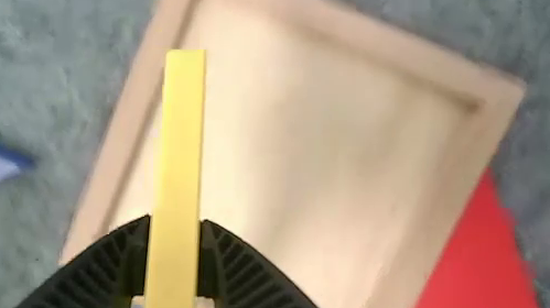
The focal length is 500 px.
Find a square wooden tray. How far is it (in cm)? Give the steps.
Position in the image: (353, 132)
Endpoints: (120, 98), (452, 226)
Apparent size = sqrt((452 - 120)^2 + (226 - 98)^2) = 356 px
Real size: about 12.7 cm
Depth = focal length * real size / apparent size = 500 * 12.7 / 356 = 17.8 cm
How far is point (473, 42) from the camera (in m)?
0.172
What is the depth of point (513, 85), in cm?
16.4
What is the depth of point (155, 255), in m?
0.111
